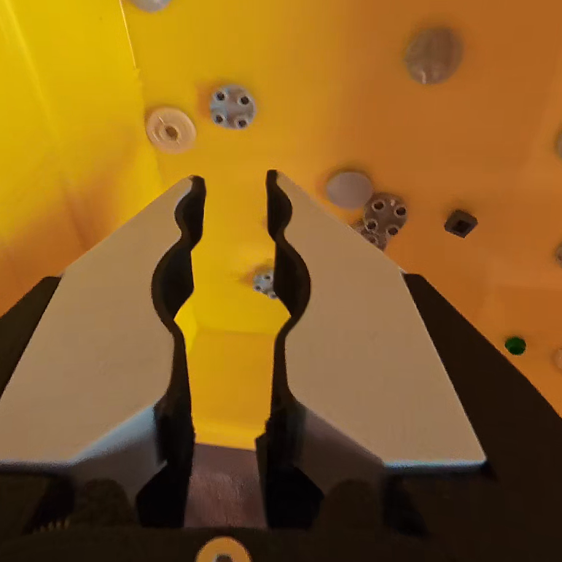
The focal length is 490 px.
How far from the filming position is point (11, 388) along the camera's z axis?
0.07 m

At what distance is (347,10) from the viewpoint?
13.5 centimetres

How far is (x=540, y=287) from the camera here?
20.2 centimetres

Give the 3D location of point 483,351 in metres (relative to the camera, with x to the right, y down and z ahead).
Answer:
(0.032, 0.010, 0.084)

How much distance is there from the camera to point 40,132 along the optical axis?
0.12m

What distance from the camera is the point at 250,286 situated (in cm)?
22.1

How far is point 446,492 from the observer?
0.216ft

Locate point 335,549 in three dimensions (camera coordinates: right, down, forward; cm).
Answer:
(0.5, 2.7, 5.6)

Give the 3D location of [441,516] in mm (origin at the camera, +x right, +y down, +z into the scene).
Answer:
(18, 27, 64)

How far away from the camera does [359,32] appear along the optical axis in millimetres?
139

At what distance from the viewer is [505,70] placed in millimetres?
144

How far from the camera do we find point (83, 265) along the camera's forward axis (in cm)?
9.5

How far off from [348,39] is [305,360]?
10.5 centimetres
